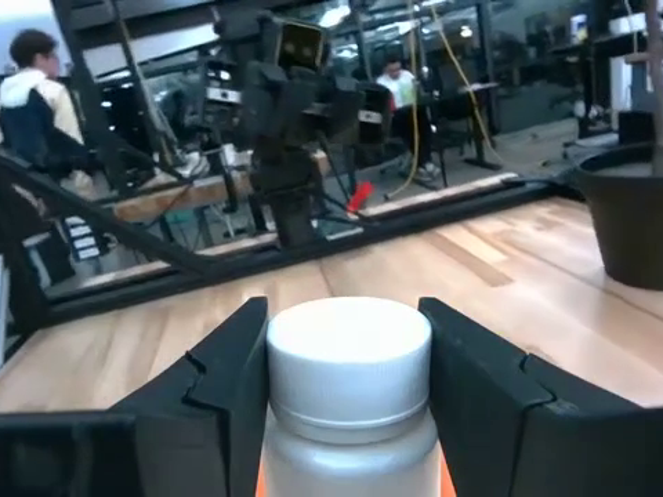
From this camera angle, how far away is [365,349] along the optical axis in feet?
0.28

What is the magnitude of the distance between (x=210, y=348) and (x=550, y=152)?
3.98 meters

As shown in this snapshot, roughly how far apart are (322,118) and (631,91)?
3.66 meters

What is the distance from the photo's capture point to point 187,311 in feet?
1.73

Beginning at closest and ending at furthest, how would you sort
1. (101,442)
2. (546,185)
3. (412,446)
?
(101,442), (412,446), (546,185)

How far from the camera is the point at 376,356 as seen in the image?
0.276 feet

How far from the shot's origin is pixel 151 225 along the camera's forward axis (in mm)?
1540

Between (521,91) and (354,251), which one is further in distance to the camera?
(521,91)

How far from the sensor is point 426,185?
3442 millimetres

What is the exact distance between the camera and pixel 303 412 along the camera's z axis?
87mm

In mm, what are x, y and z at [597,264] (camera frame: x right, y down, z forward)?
(250, 15, 435)

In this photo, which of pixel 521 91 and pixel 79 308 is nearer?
pixel 79 308

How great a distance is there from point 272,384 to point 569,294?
1.218ft

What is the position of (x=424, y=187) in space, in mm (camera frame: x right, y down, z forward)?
(695, -462, 3430)

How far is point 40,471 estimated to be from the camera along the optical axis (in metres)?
0.03

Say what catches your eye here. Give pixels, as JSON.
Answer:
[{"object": "person", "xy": [29, 102]}]

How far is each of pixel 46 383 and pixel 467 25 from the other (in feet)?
13.35

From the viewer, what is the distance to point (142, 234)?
0.57m
